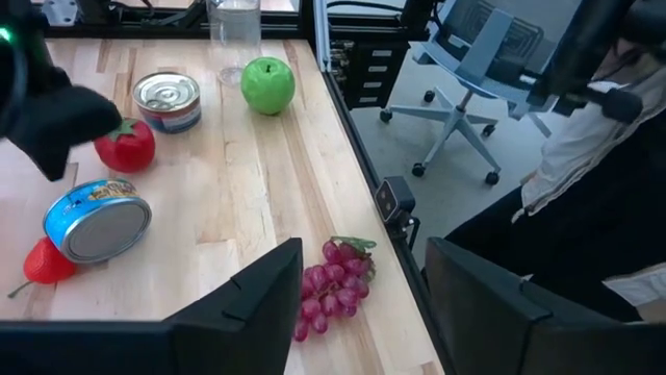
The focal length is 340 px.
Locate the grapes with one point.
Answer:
(331, 288)

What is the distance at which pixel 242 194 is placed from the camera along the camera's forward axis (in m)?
0.43

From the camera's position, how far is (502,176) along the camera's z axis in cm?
180.1

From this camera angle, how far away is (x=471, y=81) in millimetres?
1348

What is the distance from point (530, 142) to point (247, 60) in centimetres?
199.3

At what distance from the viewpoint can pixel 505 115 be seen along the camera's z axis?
213.8cm

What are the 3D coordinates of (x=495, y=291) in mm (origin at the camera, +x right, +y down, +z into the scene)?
(33, 21, 70)

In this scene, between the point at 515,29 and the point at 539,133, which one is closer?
the point at 515,29

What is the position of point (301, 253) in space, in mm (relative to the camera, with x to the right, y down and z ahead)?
(-10, 19, 102)

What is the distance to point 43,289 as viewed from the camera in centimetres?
32.7

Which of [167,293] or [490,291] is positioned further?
[167,293]

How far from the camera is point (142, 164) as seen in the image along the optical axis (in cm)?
40.6

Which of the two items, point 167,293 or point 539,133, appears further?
point 539,133

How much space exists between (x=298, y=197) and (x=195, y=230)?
13.2cm

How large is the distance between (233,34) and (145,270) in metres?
0.35

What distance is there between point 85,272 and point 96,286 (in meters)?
0.02

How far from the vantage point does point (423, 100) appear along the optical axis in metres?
2.03

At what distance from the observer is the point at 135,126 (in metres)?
0.40

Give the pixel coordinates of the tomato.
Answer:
[127, 146]

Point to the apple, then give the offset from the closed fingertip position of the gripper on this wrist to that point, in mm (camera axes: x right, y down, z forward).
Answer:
(267, 84), offset (-107, -170, 370)
